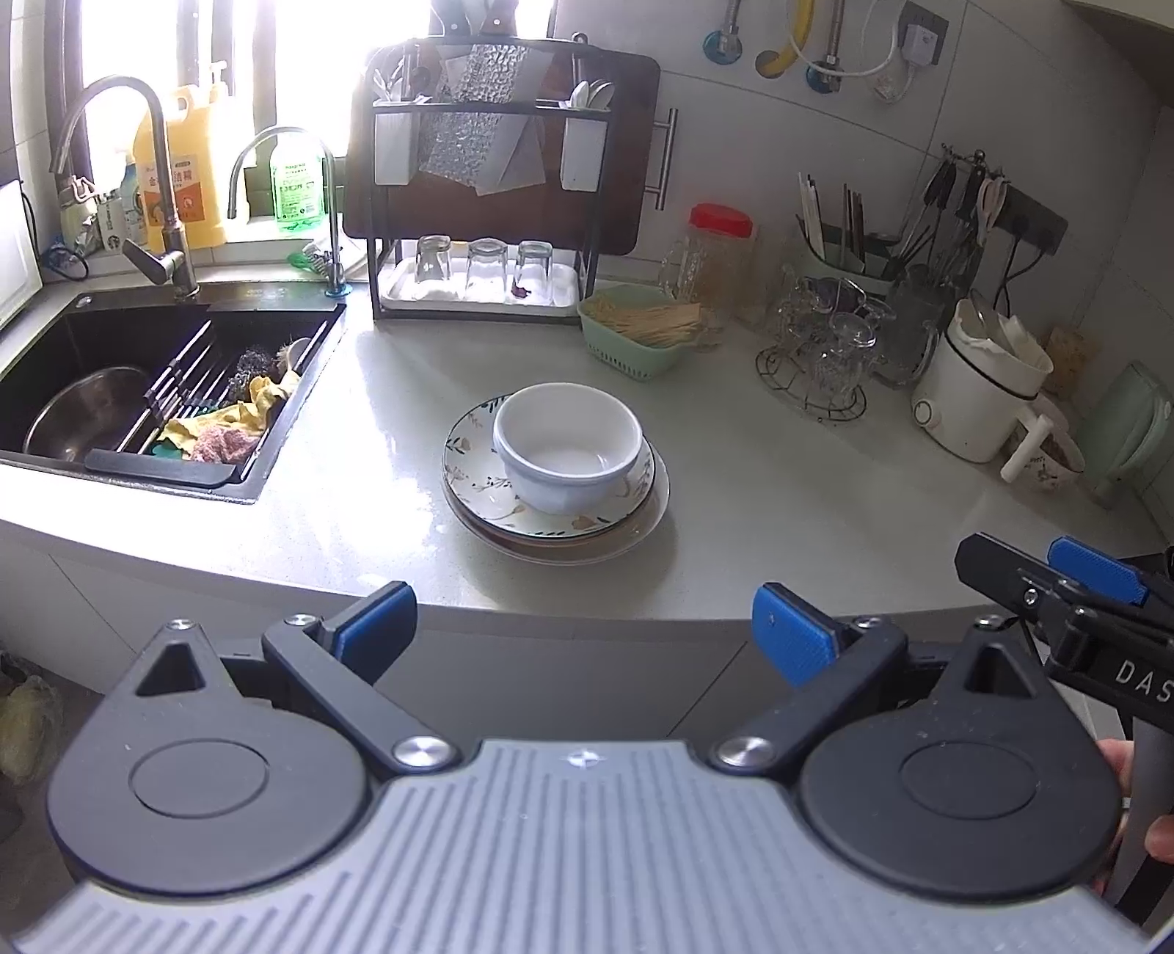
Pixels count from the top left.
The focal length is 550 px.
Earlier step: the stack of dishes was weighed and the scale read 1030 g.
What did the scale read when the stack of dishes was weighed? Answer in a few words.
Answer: 1030 g
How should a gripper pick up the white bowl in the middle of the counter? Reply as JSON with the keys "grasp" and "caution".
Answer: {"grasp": "Close gently on opposite sides of the bowl or pinch its rim, then lift straight up", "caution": "Keep it level and avoid knocking the plates underneath"}
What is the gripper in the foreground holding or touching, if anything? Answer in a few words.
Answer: Nothing, its jaws are empty.
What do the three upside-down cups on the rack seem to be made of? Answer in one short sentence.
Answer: They seem to be made of clear glass.
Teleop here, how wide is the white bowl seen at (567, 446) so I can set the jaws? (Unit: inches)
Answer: Around 5 inches across.
